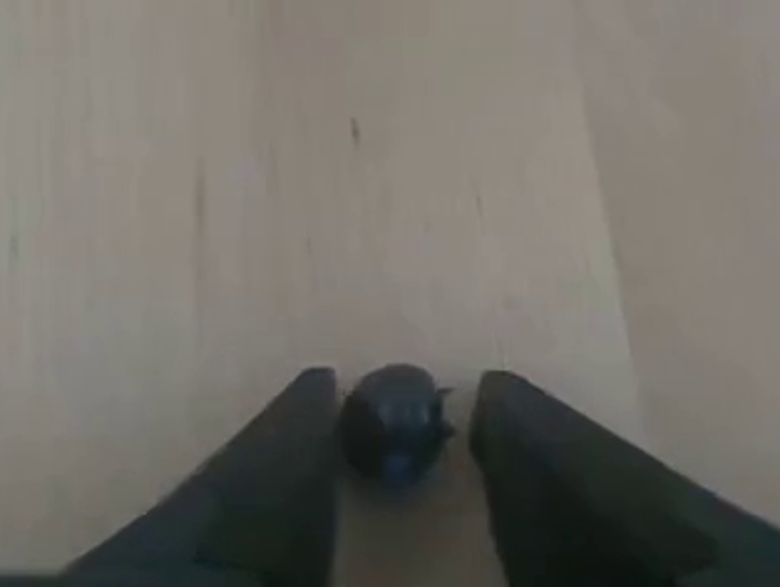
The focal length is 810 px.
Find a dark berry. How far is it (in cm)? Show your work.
Location: (398, 429)
Edges: (353, 471), (434, 380)
Size in pixels = sqrt((434 - 353)^2 + (471 - 380)^2) = 122 px
True size: about 1.6 cm
Depth = focal length * true size / size in pixels = 810 * 1.6 / 122 = 10.6 cm
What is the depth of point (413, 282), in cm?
11.3
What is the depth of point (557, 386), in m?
0.109
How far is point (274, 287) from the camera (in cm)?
11.3
